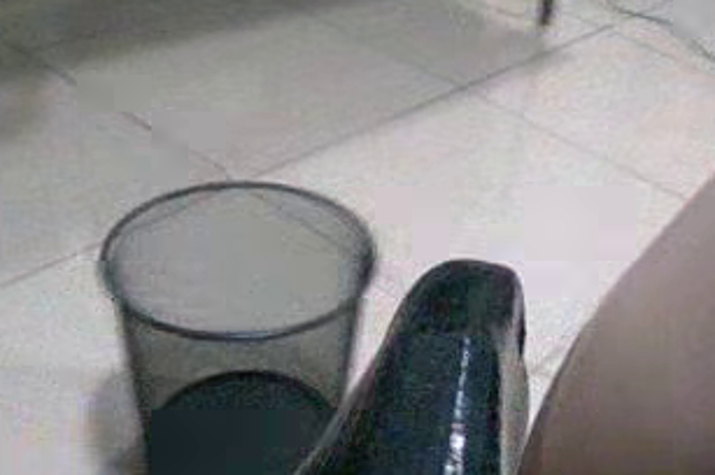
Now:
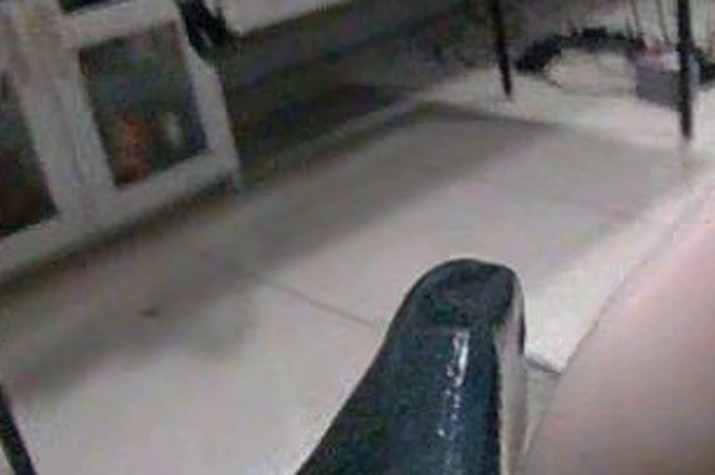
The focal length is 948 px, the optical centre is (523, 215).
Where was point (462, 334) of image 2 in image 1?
on the gripper
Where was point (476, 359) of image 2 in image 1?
on the gripper
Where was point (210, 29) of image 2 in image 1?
out of view
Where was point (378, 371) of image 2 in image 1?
on the gripper
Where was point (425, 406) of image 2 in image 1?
on the gripper
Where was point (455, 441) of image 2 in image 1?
on the gripper
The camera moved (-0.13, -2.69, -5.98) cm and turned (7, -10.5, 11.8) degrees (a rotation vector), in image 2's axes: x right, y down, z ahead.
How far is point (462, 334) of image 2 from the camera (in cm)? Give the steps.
Match in image 1: it moves with the camera, so can't triangulate
Depth ≈ 8.3 cm
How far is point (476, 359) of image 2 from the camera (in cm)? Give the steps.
Match in image 1: it moves with the camera, so can't triangulate
Depth ≈ 7.9 cm
